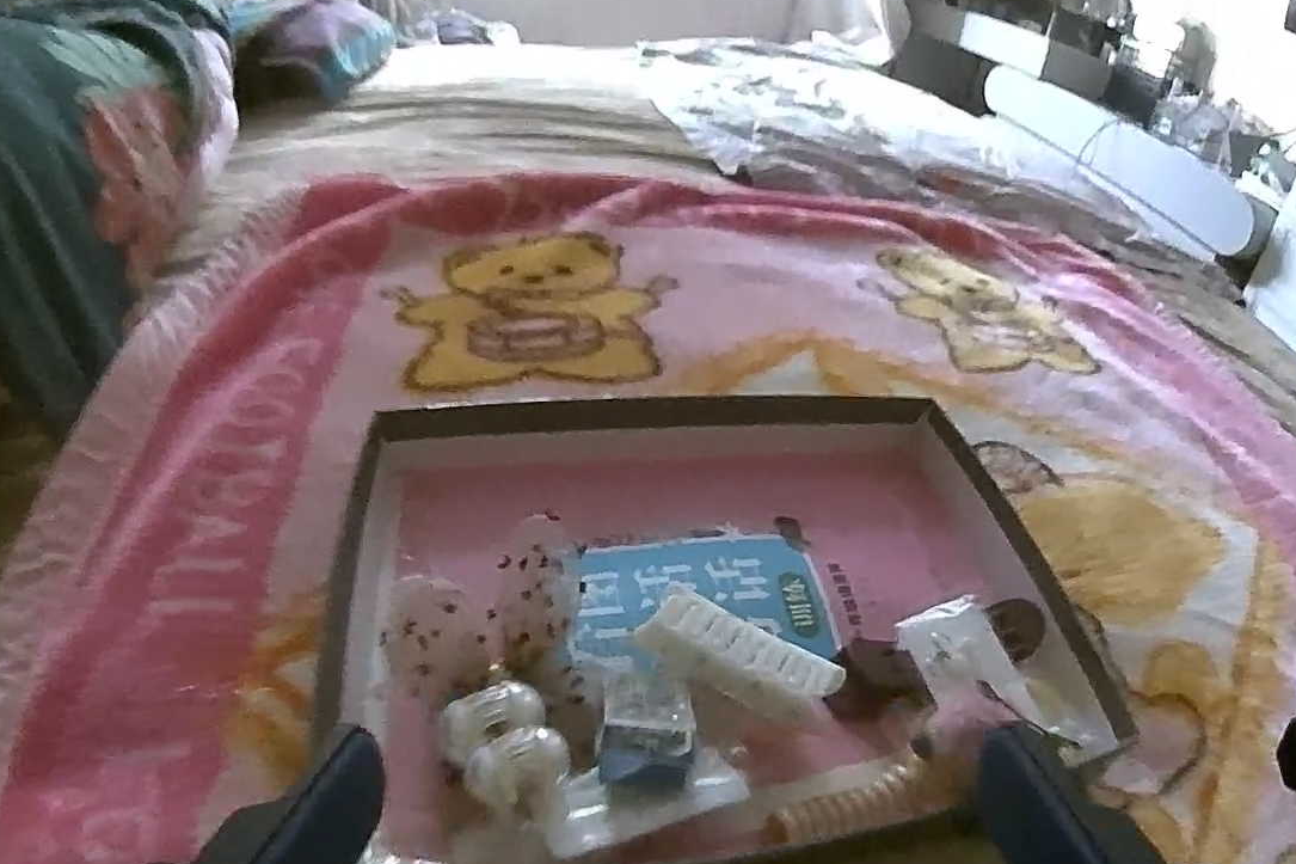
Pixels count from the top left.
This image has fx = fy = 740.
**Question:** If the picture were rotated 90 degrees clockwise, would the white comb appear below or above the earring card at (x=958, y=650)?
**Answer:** above

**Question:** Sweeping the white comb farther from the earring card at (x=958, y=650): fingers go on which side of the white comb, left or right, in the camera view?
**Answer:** right

